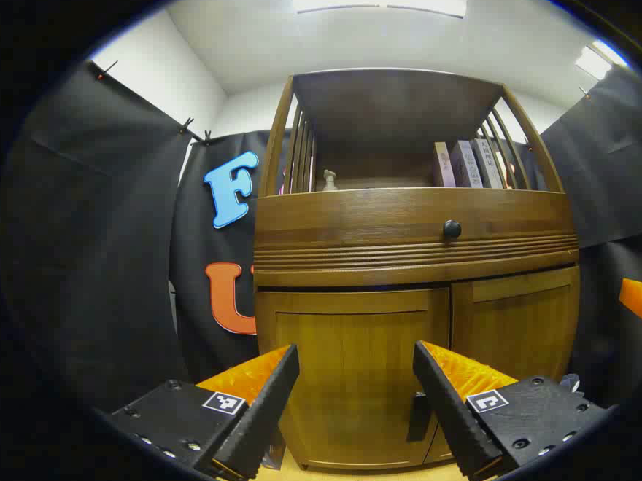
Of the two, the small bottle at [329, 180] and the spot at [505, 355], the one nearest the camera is the spot at [505, 355].
